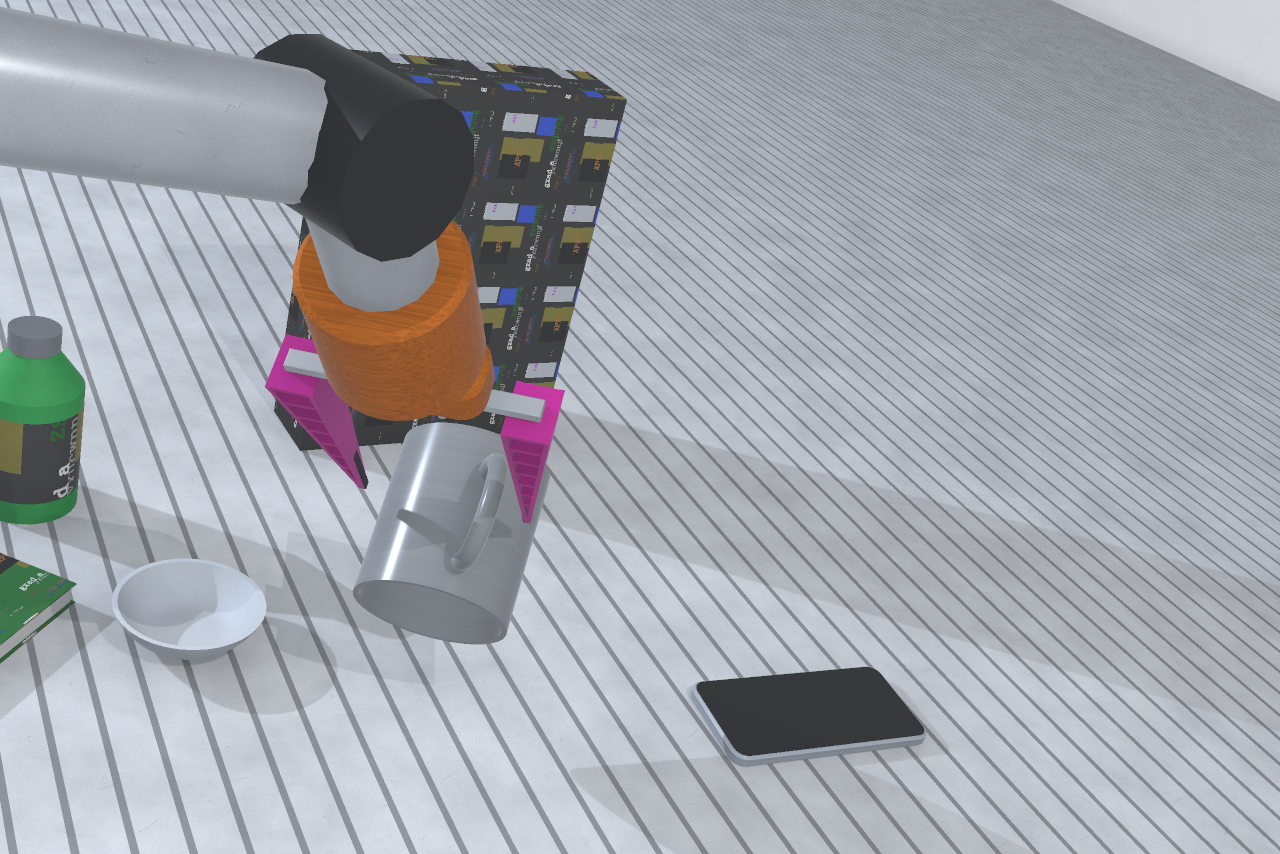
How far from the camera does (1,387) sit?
0.816 metres

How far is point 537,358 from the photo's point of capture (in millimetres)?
1079

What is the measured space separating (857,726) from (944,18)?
3023mm

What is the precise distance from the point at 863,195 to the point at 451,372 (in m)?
1.486

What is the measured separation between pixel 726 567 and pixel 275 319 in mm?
451

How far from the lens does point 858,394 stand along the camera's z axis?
1350 mm

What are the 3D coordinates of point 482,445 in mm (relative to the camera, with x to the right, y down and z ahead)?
(-85, 10, 743)

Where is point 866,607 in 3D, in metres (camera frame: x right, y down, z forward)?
(0.167, 0.133, 1.018)

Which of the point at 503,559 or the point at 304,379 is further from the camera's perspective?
the point at 503,559

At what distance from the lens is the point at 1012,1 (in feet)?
13.736

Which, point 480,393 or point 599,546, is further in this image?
point 599,546

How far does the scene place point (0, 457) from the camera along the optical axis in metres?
0.832

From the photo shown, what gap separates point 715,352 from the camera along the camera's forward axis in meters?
1.351

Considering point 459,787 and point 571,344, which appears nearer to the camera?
point 459,787

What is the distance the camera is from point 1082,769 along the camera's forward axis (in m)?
0.912

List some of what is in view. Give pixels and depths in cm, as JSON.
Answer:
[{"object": "phone", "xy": [806, 715], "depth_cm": 87.4}, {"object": "mug", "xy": [449, 538], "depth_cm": 71.7}]

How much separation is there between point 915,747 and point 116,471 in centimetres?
55.8

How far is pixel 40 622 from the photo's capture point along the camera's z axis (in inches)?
30.67
